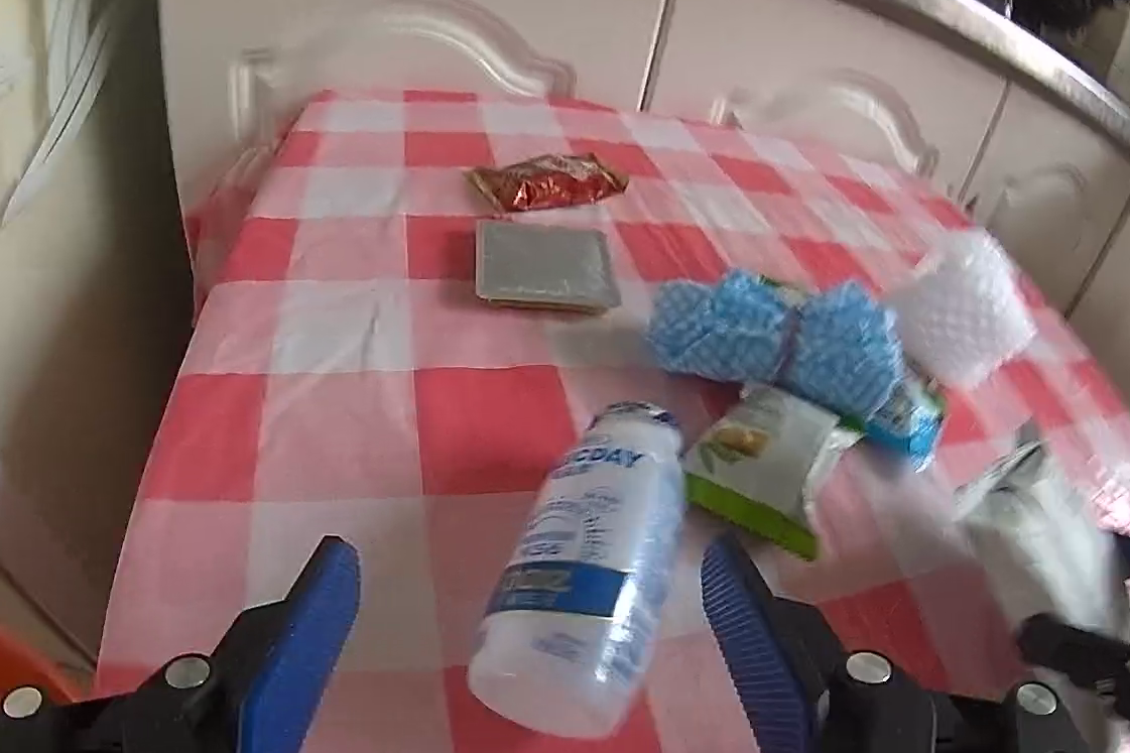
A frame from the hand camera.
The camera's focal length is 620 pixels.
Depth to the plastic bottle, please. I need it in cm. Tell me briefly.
I'd estimate 13 cm.
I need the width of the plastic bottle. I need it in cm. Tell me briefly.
4 cm
